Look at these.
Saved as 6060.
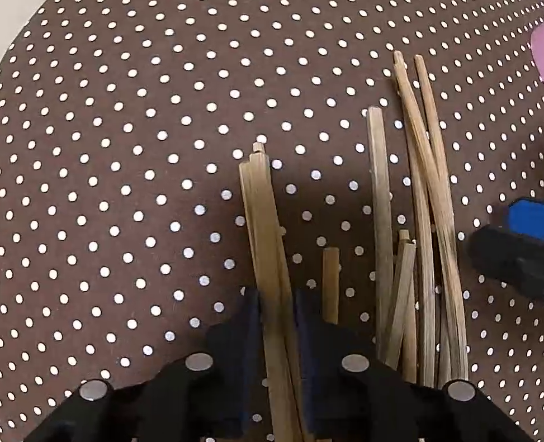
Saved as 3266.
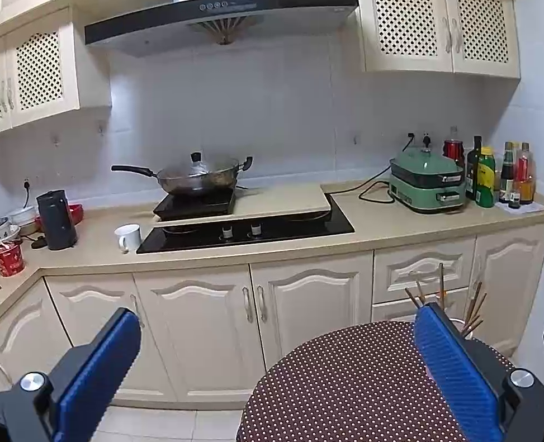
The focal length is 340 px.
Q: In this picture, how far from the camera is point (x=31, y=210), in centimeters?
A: 146.6
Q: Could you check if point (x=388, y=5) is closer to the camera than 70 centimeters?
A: No.
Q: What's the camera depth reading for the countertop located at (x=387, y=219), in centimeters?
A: 119.9
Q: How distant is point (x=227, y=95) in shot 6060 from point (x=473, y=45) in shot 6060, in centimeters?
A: 12.5
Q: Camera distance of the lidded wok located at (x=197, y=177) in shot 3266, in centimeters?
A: 119.6
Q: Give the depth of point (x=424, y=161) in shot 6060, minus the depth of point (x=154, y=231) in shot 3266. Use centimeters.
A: -117.7
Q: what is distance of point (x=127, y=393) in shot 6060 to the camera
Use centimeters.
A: 6.9
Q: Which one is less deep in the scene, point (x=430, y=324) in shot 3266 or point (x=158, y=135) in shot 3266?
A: point (x=430, y=324) in shot 3266
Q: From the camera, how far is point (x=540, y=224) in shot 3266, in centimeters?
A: 106.8
